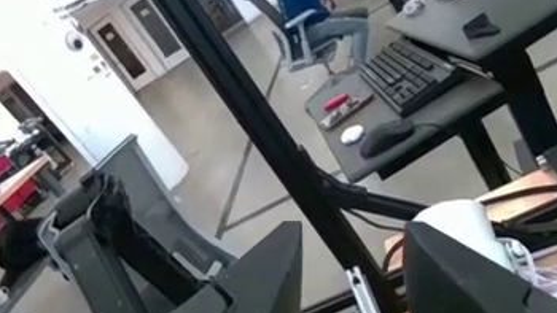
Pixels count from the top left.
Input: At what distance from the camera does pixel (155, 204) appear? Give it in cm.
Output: 180.5 centimeters
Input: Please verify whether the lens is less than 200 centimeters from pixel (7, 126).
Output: no
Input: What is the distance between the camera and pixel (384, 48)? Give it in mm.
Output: 1465 millimeters
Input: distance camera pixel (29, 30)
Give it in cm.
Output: 412.7 centimeters
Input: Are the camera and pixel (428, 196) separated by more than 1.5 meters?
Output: yes
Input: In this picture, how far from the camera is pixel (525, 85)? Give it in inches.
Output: 39.3 inches
